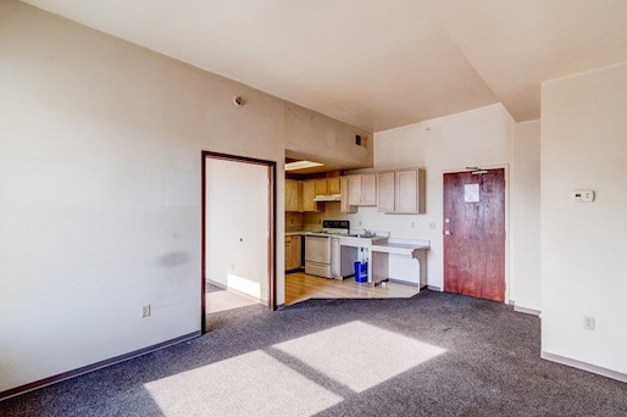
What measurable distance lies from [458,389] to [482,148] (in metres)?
3.60

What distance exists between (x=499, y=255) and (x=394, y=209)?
181cm

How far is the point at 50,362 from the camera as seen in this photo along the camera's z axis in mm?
2609

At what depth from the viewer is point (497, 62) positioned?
2454mm

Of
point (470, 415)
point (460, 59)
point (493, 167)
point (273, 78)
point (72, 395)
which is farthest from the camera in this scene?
point (493, 167)

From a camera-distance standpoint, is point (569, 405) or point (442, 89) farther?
point (442, 89)

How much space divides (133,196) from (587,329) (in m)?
4.27

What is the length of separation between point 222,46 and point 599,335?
4.25 meters

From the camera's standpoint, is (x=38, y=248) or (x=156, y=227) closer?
(x=38, y=248)

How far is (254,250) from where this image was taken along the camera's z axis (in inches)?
187

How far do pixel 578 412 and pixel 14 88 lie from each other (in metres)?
4.72

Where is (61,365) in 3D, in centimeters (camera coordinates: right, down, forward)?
(-205, 129, 266)

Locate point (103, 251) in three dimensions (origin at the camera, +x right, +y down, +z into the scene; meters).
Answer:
(-1.85, 0.39, 2.85)

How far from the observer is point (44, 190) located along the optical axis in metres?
2.59

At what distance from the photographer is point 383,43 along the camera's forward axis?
2778 mm

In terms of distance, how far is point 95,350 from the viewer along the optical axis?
2.81 metres

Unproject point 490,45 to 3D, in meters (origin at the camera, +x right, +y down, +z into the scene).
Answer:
(1.35, -1.23, 2.20)

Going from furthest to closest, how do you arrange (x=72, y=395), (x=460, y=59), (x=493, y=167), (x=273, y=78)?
(x=493, y=167)
(x=273, y=78)
(x=460, y=59)
(x=72, y=395)

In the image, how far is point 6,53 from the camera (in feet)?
8.10

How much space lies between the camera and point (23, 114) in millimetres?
2515

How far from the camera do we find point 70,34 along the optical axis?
273cm

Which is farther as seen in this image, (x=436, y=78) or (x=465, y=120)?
(x=465, y=120)

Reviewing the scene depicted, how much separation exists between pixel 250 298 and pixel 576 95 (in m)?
4.73
